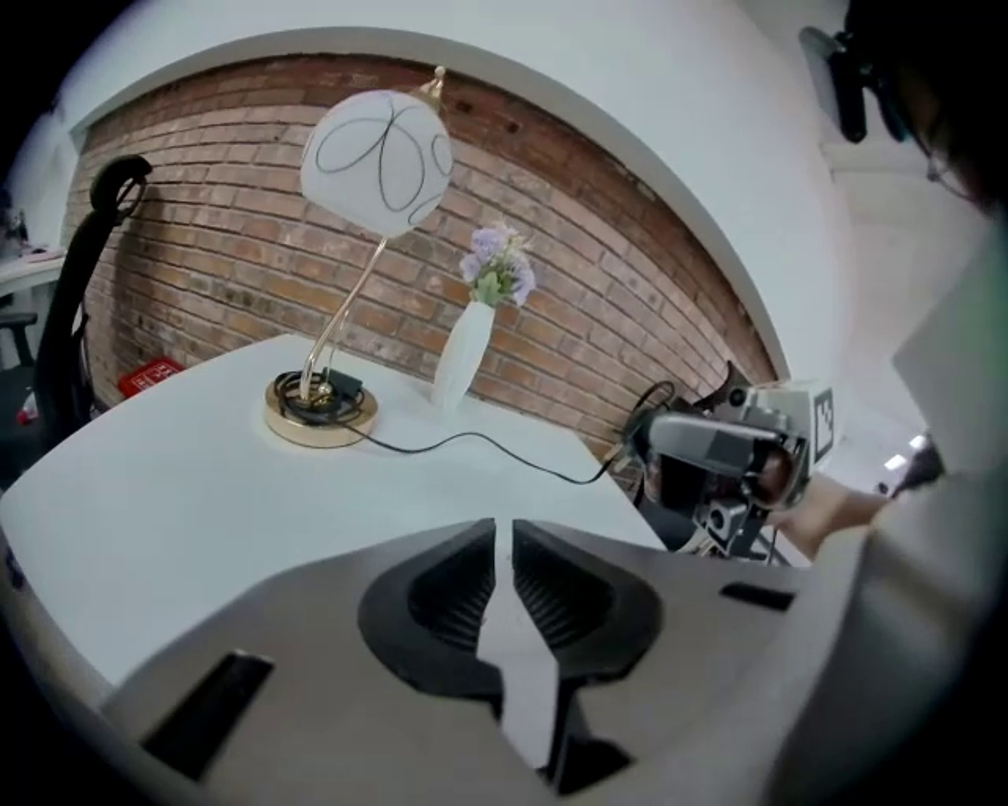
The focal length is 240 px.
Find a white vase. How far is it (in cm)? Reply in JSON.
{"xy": [470, 334], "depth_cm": 41.3}
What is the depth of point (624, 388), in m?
0.693
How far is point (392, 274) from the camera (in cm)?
45.4
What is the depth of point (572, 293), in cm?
54.7
